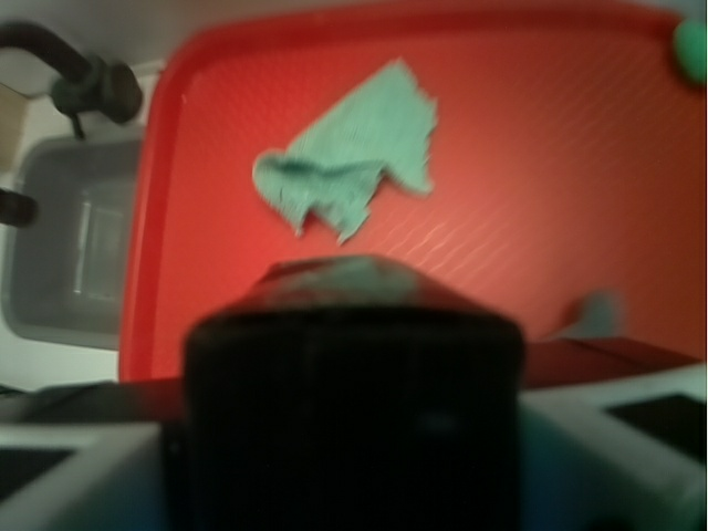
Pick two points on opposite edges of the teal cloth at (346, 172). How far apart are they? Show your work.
Actual span ≈ 13.0 cm
Endpoints: (283, 217), (435, 109)
Span in the image = √((435 - 283)² + (217 - 109)²) = 186 px
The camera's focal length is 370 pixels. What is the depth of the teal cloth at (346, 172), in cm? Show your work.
Depth = focal length · actual span / span in the image = 370 · 13.0 / 186 = 25.9 cm
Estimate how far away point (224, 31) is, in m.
0.28
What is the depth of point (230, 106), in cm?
28.8
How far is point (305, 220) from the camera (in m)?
0.26
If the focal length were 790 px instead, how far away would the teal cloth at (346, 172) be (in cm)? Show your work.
Depth = focal length · actual span / span in the image = 790 · 13.0 / 186 = 55.2 cm
